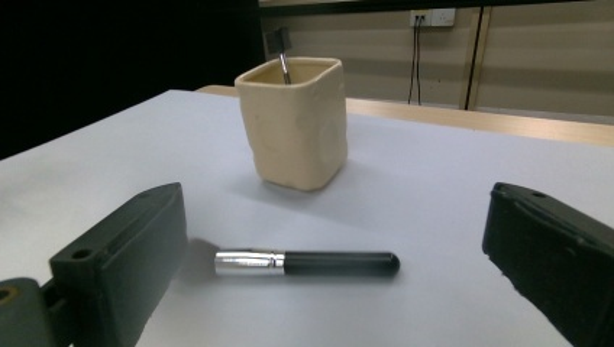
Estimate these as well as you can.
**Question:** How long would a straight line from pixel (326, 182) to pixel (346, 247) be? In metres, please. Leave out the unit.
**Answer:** 0.089

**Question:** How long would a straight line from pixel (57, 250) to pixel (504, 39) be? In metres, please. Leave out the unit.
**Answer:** 1.478

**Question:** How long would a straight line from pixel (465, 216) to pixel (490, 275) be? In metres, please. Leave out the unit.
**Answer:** 0.059

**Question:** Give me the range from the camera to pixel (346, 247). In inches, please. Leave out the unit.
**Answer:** 9.5

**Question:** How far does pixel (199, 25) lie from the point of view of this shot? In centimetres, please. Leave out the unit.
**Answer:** 111.5

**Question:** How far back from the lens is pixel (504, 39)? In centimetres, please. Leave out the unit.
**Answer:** 120.8

